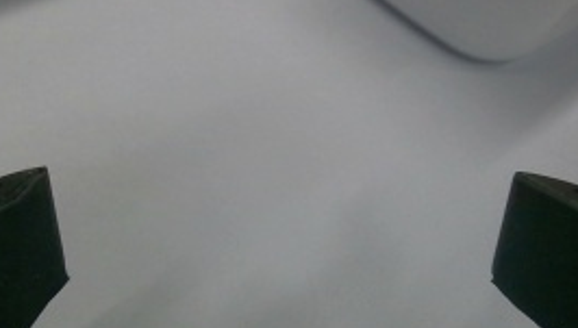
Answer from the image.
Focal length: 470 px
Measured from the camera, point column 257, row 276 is 5.1 in away.
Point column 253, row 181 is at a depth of 5.9 in.
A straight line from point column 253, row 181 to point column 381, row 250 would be 1.8 in long.
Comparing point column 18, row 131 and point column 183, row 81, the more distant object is point column 183, row 81.
